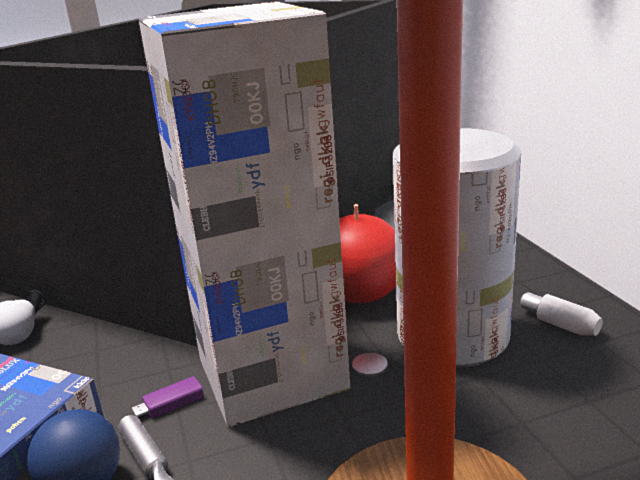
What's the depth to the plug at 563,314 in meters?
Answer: 0.390
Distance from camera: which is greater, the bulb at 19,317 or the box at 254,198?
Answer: bulb
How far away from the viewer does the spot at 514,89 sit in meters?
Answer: 0.994
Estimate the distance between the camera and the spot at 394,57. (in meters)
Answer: 0.577
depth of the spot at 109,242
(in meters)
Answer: 0.410
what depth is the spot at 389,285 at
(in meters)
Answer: 0.424
